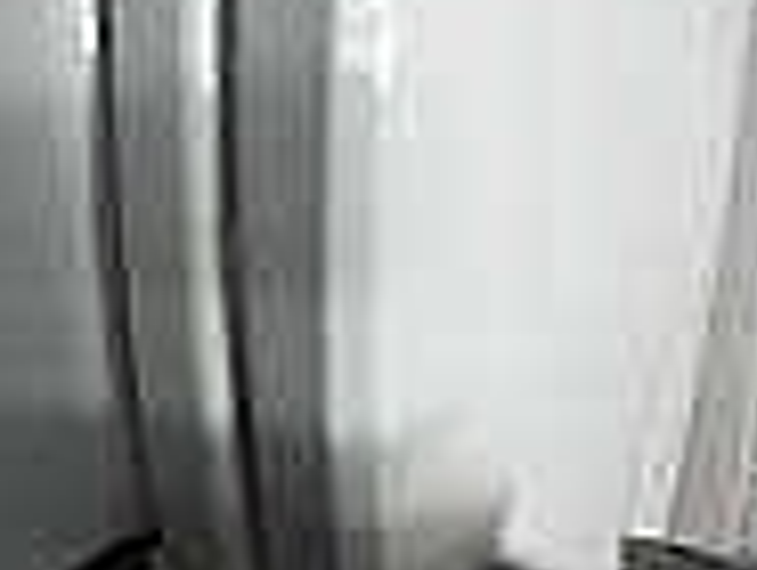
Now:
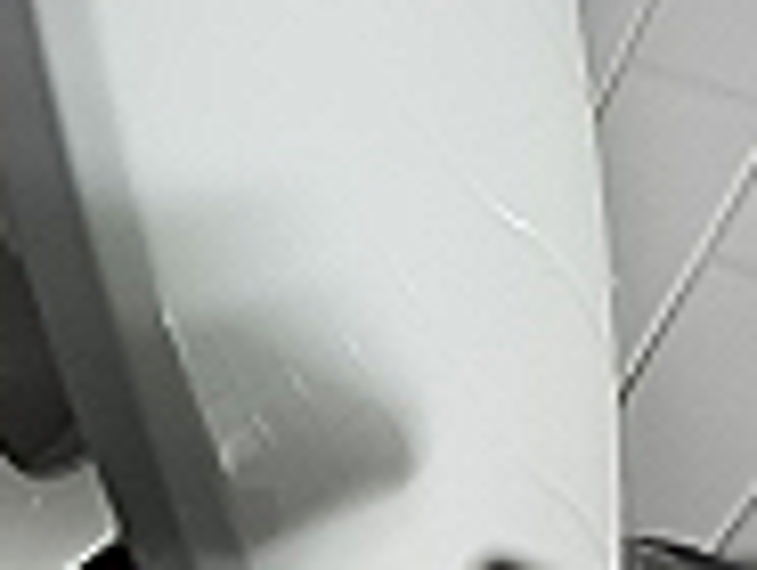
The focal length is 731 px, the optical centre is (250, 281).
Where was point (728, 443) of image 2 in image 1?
out of view
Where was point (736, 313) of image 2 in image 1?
out of view
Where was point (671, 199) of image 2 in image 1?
out of view
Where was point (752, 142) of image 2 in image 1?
out of view
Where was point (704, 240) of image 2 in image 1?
out of view
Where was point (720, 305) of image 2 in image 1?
out of view
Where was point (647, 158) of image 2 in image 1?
out of view
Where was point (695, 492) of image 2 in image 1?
out of view
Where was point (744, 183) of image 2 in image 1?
out of view
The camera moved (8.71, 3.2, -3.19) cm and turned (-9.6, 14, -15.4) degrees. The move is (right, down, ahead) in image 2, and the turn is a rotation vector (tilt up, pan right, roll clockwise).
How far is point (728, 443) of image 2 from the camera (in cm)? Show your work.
In image 1: out of view, so can't triangulate
Depth by eye: about 39.1 cm
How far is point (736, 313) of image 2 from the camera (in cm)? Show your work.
In image 1: out of view, so can't triangulate
Depth by eye: about 37.9 cm
